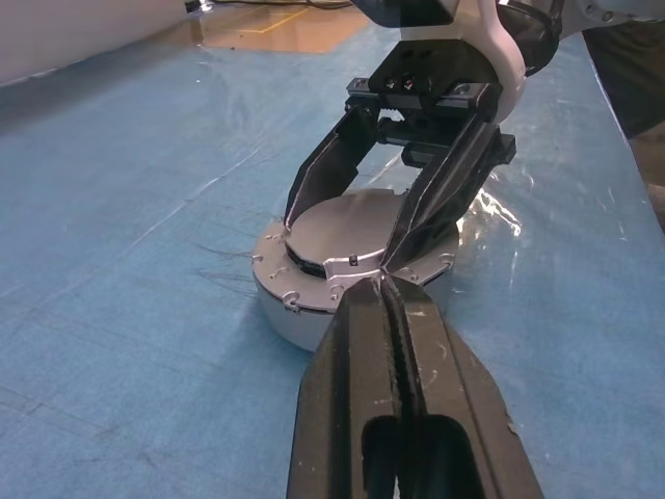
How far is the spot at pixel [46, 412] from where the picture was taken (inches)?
6.7 in, roughly.
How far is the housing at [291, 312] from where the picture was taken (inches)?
6.4 in, roughly.
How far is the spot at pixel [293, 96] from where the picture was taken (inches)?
17.8 in, roughly.
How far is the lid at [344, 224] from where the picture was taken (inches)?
7.1 in, roughly.
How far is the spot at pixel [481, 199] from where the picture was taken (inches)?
10.9 in, roughly.
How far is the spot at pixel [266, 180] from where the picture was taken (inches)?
12.2 in, roughly.
